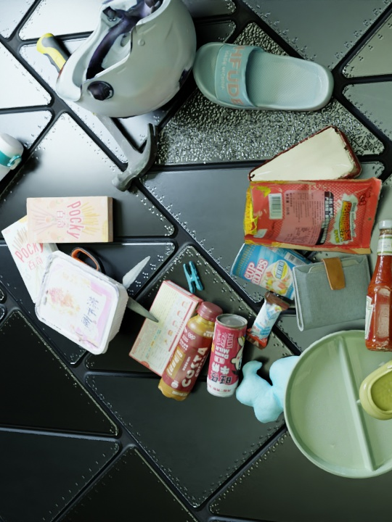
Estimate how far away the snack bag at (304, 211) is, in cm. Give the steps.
Endpoints: (244, 216), (375, 215)
Actual size ≈ 20.4 cm
Size in pixels = sqrt((375 - 244)^2 + (216 - 215)^2) = 131 px
Focal length ≈ 670 px
Depth = focal length * actual size / size in pixels = 670 * 20.4 / 131 = 104.3 cm
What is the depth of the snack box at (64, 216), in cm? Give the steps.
Endpoints: (25, 218), (112, 217)
Actual size ≈ 16.0 cm
Size in pixels = sqrt((112 - 25)^2 + (218 - 217)^2) = 87 px
Depth = focal length * actual size / size in pixels = 670 * 16.0 / 87 = 123.2 cm
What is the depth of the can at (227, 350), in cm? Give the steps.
Endpoints: (232, 313), (219, 397)
Actual size ≈ 14.3 cm
Size in pixels = sqrt((232 - 219)^2 + (397 - 313)^2) = 85 px
Depth = focal length * actual size / size in pixels = 670 * 14.3 / 85 = 112.7 cm
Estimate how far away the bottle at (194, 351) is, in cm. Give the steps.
Endpoints: (214, 303), (170, 397)
Actual size ≈ 18.0 cm
Size in pixels = sqrt((214 - 170)^2 + (397 - 303)^2) = 104 px
Depth = focal length * actual size / size in pixels = 670 * 18.0 / 104 = 116.0 cm
